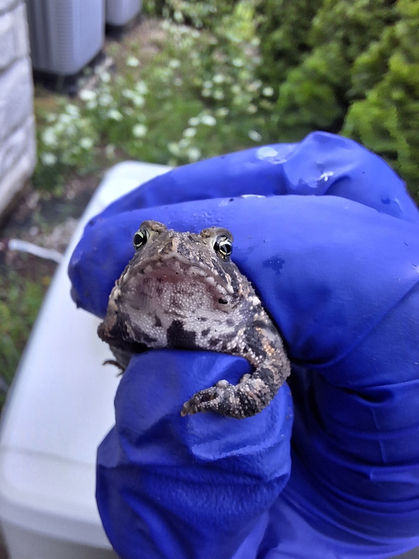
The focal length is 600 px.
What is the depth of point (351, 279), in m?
0.151
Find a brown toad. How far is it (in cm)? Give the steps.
Pixel: (195, 315)
Edges: (135, 236), (274, 395)
Size in pixels = √((274 − 135)² + (395 − 236)²) = 211 px
Actual size ≈ 5.2 cm
Distance = focal length × actual size / size in pixels = 600 × 5.2 / 211 = 14.8 cm
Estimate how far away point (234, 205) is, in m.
0.166
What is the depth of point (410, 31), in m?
0.196
